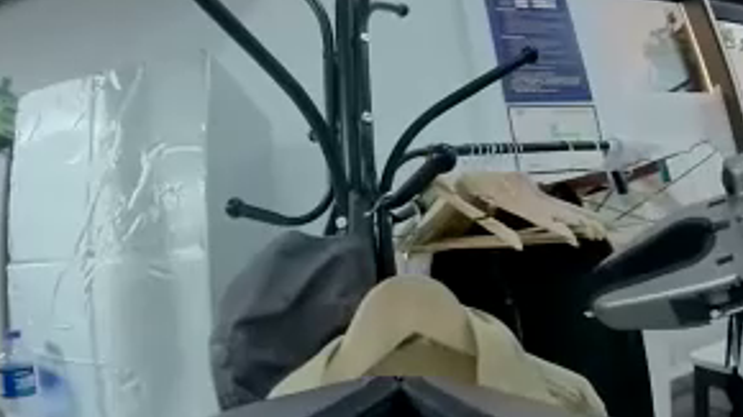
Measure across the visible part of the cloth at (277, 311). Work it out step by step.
Actual size ≈ 15.4 cm
Edges: (213, 368), (363, 237)
Size in pixels = sqrt((363 - 213)^2 + (368 - 237)^2) = 199 px
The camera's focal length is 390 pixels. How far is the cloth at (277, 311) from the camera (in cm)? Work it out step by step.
Distance = focal length * actual size / size in pixels = 390 * 15.4 / 199 = 30.2 cm
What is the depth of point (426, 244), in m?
0.912
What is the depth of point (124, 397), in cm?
50.7
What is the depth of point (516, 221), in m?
0.731
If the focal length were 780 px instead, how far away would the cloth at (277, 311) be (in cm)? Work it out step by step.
Distance = focal length * actual size / size in pixels = 780 * 15.4 / 199 = 60.4 cm
